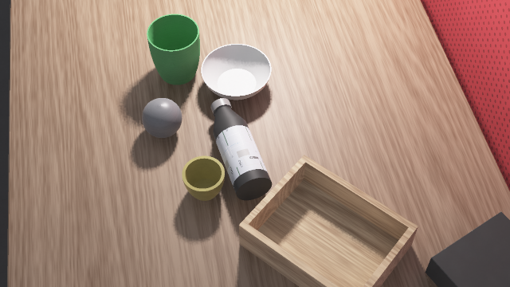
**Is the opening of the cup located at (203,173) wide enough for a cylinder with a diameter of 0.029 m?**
Yes.

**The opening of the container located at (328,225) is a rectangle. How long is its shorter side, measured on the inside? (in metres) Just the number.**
0.127

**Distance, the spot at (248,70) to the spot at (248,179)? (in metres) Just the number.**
0.247

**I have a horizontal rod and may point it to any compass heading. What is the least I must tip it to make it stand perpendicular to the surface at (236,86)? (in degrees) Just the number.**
90

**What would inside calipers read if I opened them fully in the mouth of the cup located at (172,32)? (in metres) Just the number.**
0.076

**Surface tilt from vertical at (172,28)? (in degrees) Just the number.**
2

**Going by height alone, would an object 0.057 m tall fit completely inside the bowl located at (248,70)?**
No.

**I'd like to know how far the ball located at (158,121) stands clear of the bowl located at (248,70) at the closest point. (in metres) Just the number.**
0.058

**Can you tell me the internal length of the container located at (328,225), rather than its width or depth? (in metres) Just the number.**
0.167

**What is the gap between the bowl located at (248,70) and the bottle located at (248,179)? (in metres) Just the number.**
0.006

